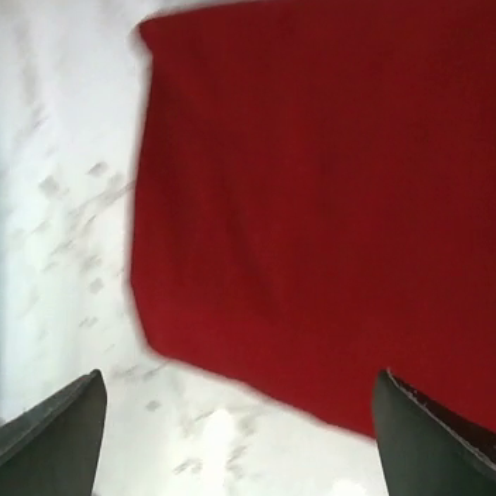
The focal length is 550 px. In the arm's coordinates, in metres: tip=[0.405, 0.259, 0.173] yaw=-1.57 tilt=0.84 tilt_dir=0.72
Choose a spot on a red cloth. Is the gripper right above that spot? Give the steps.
Red cloth: at (383, 172)
Spot straight below the gripper: (426, 286)
Offset right in the picture ≈ -0.023 m
Offset up in the picture ≈ 0.054 m
Picture right, in the arm's axes = (cos(yaw), sin(yaw)) = (cos(-1.57), sin(-1.57)) = (0.001, -1.000)
Picture up, in the arm's axes = (-sin(yaw), cos(yaw)) = (1.000, 0.001)
Move = offset right × picture right + offset up × picture up = -0.023 × (0.001, -1.000) + 0.054 × (1.000, 0.001) = (0.054, 0.023) m
Goal = tip + move = (0.405, 0.259) + (0.054, 0.023) = (0.459, 0.282) m
Distance to move = √(0.054² + 0.023²) = 0.059 m
Lined up (within 0.02 m)? 0.059 ≥ 0.02, so no
